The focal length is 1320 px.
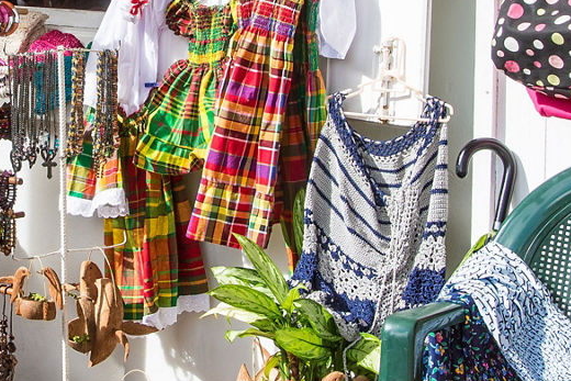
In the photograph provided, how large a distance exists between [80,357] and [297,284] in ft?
4.14

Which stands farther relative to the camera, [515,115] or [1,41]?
[1,41]

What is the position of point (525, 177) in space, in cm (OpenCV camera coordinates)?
(56, -3, 317)

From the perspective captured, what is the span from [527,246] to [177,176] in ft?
4.08

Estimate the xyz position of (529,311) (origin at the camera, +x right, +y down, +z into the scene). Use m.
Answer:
(0.51, 0.25, 2.87)

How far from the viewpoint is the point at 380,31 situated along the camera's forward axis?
3506mm

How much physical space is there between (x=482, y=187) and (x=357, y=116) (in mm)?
462

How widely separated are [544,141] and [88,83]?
1484 mm

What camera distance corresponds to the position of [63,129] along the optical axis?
372 centimetres

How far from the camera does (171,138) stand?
372cm

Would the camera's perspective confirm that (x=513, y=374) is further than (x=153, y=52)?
No

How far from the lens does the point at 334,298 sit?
3333 millimetres

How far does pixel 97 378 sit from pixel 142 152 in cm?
89

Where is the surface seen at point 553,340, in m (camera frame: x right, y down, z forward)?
(0.56, 0.31, 2.85)

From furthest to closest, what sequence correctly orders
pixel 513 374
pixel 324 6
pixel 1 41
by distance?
pixel 1 41 > pixel 324 6 > pixel 513 374

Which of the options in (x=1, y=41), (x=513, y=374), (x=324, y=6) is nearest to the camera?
(x=513, y=374)

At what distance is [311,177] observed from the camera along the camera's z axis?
3352 millimetres

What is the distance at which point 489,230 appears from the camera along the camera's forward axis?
3185 millimetres

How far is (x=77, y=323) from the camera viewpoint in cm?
362

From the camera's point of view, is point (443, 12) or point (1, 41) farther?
point (1, 41)

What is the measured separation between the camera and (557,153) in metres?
3.13

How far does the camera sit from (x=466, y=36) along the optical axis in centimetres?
361

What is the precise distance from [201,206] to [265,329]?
0.51m
